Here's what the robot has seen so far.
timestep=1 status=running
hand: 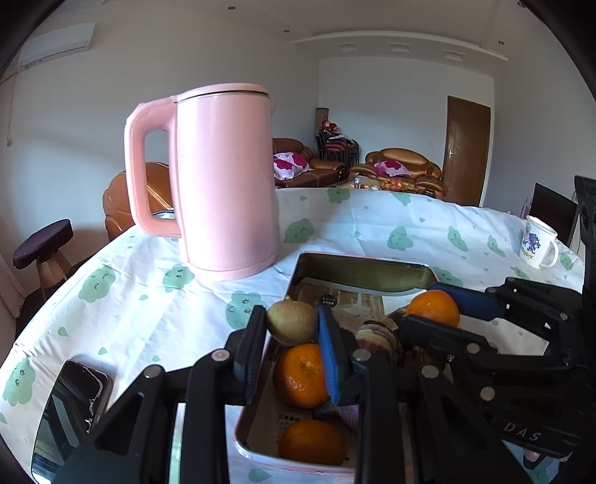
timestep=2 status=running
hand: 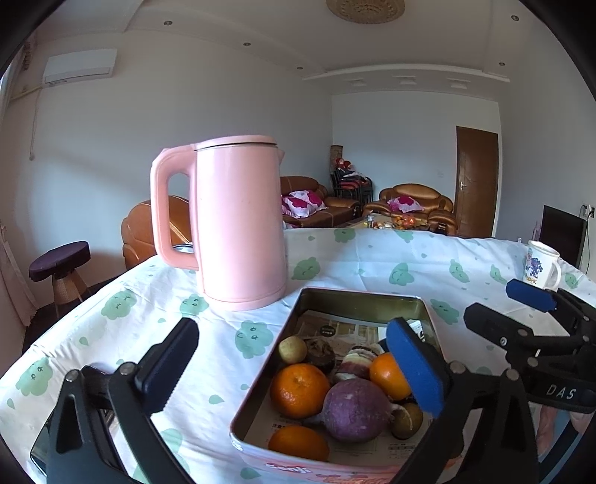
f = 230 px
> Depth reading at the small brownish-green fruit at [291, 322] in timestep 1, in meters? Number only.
0.106
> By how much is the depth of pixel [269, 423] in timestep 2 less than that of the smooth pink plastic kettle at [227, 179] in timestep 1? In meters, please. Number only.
0.080
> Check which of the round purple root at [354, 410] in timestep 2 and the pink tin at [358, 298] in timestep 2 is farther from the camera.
pink tin
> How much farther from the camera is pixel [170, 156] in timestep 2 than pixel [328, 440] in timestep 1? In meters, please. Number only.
0.142
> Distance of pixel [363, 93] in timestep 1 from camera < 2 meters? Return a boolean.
false
